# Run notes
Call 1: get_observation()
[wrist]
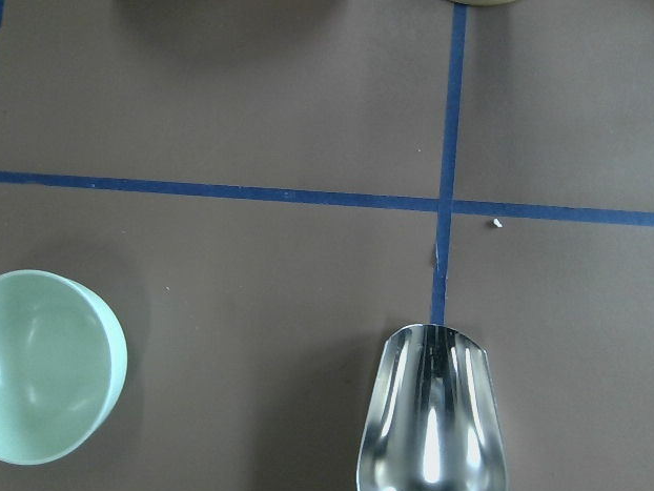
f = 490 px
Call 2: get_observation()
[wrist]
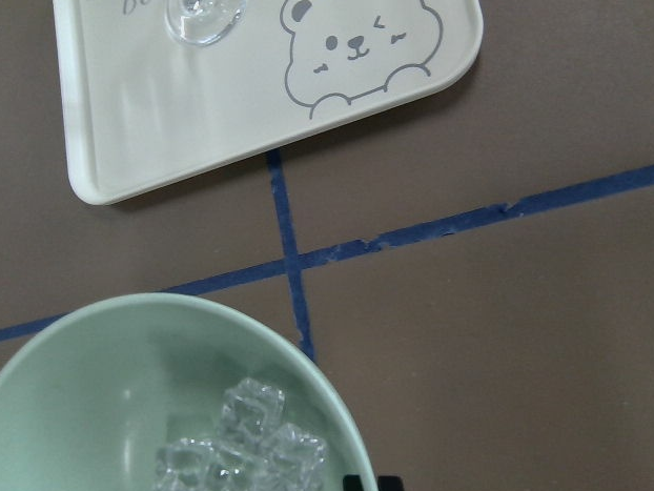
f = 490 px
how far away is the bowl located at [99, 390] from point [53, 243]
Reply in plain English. Around 9.9in, point to point.
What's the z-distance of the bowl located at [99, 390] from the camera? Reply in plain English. It's 7.5in away.
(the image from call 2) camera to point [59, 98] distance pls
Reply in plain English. The camera is 16.0in from point [59, 98].
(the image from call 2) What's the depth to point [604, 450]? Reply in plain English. Depth: 9.4in.
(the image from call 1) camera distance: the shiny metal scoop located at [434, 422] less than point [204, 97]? yep
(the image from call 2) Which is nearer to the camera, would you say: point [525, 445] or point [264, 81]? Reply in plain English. Point [525, 445] is in front.
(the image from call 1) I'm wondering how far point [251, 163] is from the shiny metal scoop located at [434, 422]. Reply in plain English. I'd say 9.3in.
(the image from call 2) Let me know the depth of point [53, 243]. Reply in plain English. It's about 15.6in away.
